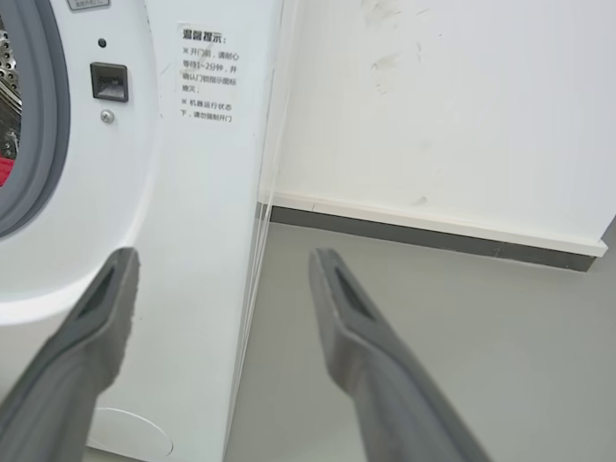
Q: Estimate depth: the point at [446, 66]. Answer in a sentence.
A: The estimated depth of the point at [446, 66] from the camera is 0.812m.
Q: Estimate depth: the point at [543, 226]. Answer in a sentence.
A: The estimated depth of the point at [543, 226] from the camera is 0.981m.
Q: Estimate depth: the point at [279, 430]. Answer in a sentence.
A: The estimated depth of the point at [279, 430] from the camera is 0.603m.
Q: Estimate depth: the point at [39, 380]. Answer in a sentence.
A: The estimated depth of the point at [39, 380] from the camera is 0.064m.
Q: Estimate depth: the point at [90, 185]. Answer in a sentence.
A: The estimated depth of the point at [90, 185] from the camera is 0.292m.
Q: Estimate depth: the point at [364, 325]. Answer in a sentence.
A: The estimated depth of the point at [364, 325] from the camera is 0.090m.
